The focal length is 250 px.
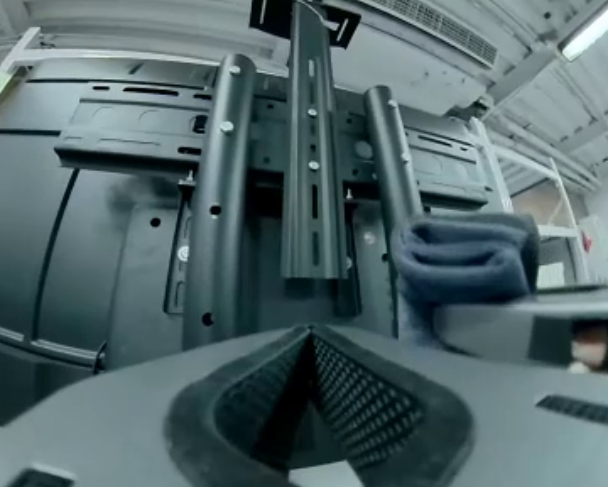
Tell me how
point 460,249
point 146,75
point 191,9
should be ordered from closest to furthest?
point 460,249 < point 146,75 < point 191,9

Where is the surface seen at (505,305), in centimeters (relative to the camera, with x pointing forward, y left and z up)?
(9.1, -8.3, -2.9)

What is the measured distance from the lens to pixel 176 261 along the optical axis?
0.280m

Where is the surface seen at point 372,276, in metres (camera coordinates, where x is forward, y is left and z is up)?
(0.345, -0.093, -0.046)

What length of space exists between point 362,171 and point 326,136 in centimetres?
6.9

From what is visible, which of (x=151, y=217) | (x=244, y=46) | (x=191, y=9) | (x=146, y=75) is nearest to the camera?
(x=151, y=217)

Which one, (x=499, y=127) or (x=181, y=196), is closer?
(x=181, y=196)

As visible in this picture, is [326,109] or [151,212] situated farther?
[326,109]

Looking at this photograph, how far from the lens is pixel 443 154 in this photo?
389 mm

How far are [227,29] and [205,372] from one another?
201.2cm

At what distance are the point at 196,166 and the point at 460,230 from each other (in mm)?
271

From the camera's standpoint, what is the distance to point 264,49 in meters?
1.508

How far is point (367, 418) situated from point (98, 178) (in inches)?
16.69

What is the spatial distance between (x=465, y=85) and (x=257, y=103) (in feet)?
6.224

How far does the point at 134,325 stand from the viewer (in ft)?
0.824

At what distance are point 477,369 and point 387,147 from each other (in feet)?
0.949

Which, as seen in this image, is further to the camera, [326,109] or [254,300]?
[326,109]

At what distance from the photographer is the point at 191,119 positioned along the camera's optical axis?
0.283 meters

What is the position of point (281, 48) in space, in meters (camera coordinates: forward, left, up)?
(1.362, 0.153, 1.268)

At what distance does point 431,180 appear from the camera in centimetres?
36.2

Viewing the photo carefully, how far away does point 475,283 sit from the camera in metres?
0.096

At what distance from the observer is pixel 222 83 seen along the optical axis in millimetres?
252

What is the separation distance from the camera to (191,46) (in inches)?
56.11
